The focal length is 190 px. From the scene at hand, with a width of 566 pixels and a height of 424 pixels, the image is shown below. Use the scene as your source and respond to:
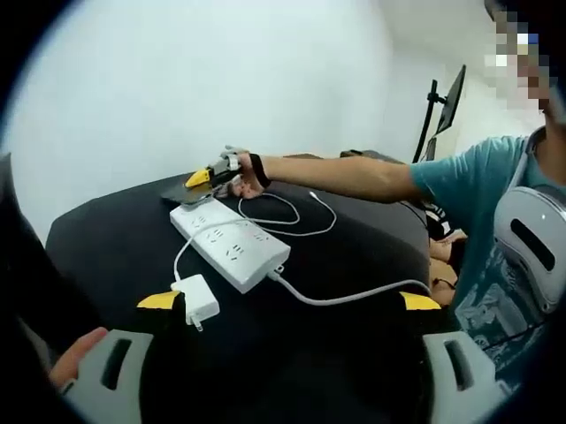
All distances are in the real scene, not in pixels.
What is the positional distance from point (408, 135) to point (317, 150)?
63.86 inches

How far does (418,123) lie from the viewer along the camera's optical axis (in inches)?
65.99

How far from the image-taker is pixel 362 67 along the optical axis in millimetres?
985

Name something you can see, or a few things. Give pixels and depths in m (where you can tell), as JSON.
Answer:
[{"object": "desk", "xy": [105, 247]}, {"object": "dark monitor", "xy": [455, 94]}, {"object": "plain white wall", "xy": [202, 79], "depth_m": 0.388}]

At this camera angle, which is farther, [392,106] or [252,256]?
[392,106]

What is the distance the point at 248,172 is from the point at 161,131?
28.4cm

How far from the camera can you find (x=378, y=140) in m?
1.98

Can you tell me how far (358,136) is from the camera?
4.787ft

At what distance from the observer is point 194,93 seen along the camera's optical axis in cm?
39.6

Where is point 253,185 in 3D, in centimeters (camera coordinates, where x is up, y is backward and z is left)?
(6.2, -42.1, 7.9)

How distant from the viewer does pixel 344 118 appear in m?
1.14

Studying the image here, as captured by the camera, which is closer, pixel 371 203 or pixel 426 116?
pixel 371 203

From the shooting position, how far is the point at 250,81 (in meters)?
0.51

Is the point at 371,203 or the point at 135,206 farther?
the point at 371,203

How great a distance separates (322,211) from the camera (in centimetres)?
45.5

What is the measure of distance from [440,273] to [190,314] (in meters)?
2.12

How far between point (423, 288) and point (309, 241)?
0.807 ft

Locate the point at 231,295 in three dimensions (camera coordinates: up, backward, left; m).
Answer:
(-0.104, -0.212, 0.071)
